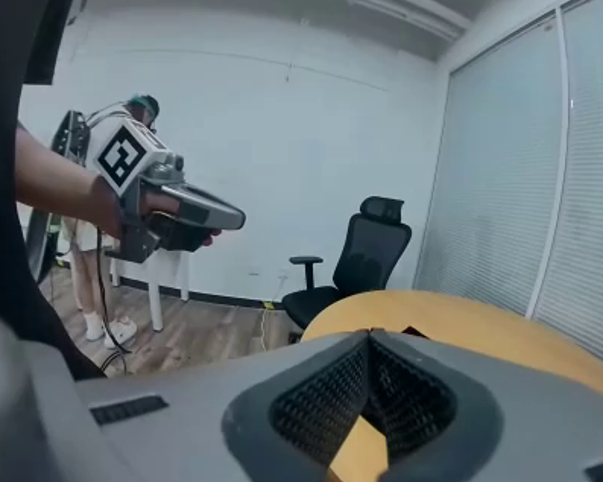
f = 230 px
Input: Check: point [359, 90] nearer than 0.9 meters to camera?
Output: No
Input: Say the depth of point [284, 198].
Output: 1.88 meters
Input: What depth would a depth sensor at the camera report for point [479, 125]?
Output: 1.06 meters
Input: Roughly how far is point [246, 116] from point [310, 17] in the actual scene?
Output: 1.08 meters
Input: What is the distance between the camera and point [246, 116]?
Output: 1.76 meters
